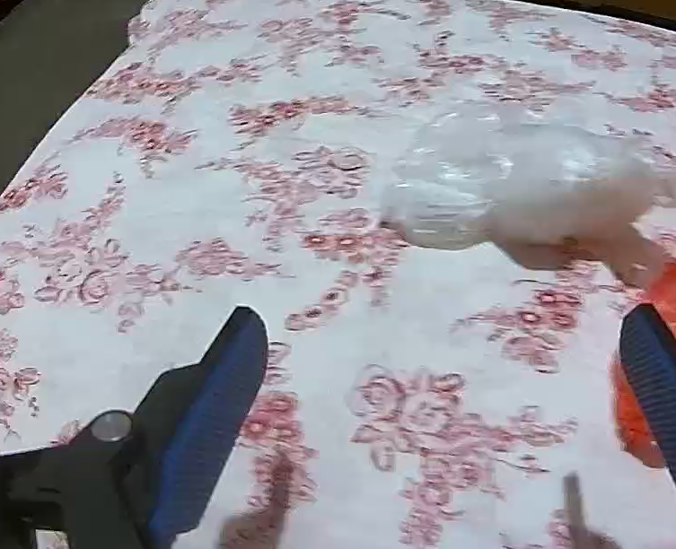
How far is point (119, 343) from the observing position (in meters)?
0.189

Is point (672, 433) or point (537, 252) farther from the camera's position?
point (537, 252)

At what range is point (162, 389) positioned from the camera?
0.093 meters

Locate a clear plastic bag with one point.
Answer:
(522, 180)

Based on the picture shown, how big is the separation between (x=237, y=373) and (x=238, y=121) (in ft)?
0.635

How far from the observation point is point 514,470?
16.0cm

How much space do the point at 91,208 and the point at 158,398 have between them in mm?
168

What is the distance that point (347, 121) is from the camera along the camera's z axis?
27.2 centimetres

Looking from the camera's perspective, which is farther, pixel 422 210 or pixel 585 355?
pixel 422 210

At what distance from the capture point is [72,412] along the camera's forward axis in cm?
17.0

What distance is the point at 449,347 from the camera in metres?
0.190

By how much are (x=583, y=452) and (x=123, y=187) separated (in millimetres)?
215

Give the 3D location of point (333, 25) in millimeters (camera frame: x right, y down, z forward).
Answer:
(-7, -163, 340)

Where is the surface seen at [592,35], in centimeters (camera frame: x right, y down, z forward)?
(18.1, -17.0, 33.8)

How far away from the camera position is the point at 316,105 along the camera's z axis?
28.1 centimetres

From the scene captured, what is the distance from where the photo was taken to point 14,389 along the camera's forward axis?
173 millimetres

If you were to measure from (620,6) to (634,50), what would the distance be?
139.3 cm

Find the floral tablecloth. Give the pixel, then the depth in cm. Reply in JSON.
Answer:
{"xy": [108, 236], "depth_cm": 22.1}

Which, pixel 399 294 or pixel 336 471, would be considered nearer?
pixel 336 471
